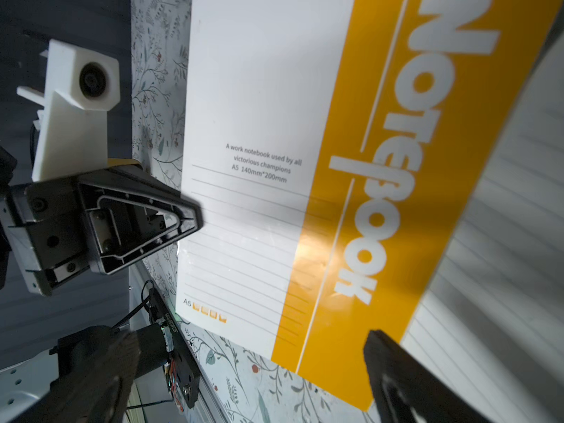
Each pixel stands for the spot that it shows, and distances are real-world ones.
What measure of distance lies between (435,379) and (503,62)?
103mm

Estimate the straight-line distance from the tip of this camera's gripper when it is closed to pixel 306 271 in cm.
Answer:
4.8

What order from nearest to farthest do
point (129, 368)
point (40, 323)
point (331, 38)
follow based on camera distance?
point (129, 368) < point (331, 38) < point (40, 323)

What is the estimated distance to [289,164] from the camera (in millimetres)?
122

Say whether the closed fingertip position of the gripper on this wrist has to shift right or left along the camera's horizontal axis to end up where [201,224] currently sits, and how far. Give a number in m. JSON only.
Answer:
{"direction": "left", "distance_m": 0.040}

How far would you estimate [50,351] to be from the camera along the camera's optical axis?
279 mm

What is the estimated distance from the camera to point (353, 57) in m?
0.104

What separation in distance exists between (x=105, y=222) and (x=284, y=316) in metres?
0.124

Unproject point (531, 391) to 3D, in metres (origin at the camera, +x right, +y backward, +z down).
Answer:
(0.092, -0.103, 0.063)

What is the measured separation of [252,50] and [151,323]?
1.504ft

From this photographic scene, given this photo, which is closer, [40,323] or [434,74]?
[434,74]

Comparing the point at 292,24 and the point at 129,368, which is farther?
the point at 292,24

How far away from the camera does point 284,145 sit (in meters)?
0.120

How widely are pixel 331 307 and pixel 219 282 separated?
7.1 cm

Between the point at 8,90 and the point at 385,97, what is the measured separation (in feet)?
1.903

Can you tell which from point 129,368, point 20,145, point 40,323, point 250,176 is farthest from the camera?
point 40,323

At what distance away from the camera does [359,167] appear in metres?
0.114

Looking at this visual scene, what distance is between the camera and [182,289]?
0.536 ft

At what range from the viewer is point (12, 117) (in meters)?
0.357

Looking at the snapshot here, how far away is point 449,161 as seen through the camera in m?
0.106

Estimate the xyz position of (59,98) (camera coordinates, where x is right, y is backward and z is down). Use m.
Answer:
(-0.129, -0.120, -0.061)

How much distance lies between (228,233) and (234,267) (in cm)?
2.1

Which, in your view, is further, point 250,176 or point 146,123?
point 146,123

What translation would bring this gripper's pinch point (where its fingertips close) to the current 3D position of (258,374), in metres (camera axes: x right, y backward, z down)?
(-0.011, -0.127, 0.093)

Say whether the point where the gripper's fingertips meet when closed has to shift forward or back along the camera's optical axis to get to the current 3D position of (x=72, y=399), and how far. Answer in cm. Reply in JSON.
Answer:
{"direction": "back", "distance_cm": 3.8}

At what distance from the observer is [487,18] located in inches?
3.67

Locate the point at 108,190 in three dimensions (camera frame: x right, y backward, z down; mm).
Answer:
(-105, -131, -12)
